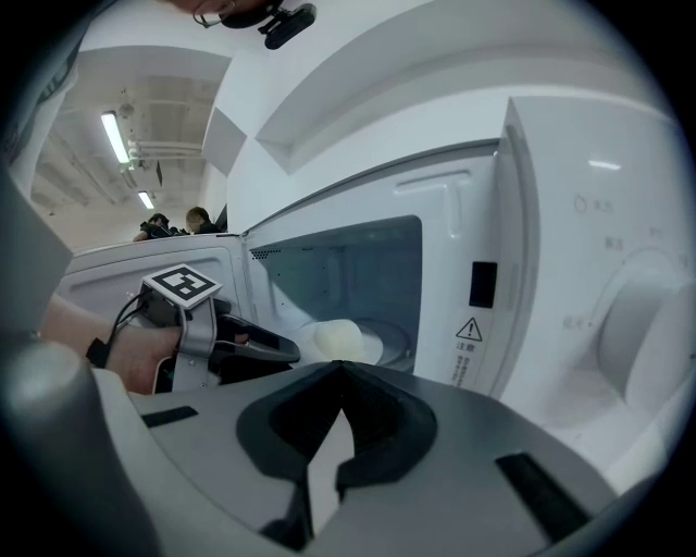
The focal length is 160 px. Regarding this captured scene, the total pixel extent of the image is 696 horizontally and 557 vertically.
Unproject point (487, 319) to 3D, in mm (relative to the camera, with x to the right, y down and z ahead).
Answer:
(66, 19, 63)

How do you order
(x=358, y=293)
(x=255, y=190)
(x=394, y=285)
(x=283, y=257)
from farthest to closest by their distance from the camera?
(x=255, y=190) > (x=358, y=293) > (x=394, y=285) > (x=283, y=257)

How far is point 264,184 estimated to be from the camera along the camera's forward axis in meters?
0.566

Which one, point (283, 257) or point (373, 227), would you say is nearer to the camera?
point (373, 227)

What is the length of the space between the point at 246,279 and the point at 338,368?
240 millimetres

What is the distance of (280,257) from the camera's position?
0.305 metres

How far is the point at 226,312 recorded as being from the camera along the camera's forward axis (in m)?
0.158

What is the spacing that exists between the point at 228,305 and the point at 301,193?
1.847 feet

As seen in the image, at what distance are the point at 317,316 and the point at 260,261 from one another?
0.183 meters

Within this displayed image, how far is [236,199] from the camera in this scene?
0.620 m

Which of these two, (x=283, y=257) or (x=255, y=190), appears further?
(x=255, y=190)

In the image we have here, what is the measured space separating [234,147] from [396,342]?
96.9cm

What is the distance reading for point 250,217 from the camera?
21.52 inches

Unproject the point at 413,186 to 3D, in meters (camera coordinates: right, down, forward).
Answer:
(0.035, -0.049, 0.077)

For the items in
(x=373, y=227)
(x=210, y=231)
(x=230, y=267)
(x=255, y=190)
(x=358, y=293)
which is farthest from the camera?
(x=210, y=231)

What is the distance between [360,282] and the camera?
42.7 cm

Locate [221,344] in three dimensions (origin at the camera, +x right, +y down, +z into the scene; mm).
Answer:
(-123, 65, 131)

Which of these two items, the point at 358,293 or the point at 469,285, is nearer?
the point at 469,285

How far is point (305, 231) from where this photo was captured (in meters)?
0.144

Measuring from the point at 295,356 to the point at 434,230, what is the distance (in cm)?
20.0

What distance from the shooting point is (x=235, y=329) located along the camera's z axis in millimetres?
153

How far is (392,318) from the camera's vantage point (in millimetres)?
365

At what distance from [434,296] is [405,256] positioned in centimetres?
27.8
